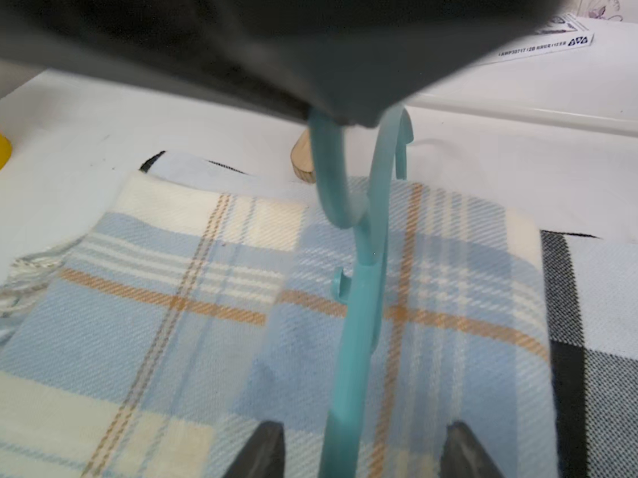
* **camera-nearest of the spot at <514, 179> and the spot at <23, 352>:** The spot at <23, 352>
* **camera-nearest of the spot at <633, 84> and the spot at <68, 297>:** The spot at <68, 297>
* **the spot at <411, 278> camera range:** 207mm
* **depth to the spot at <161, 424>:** 204mm
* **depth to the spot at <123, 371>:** 222mm
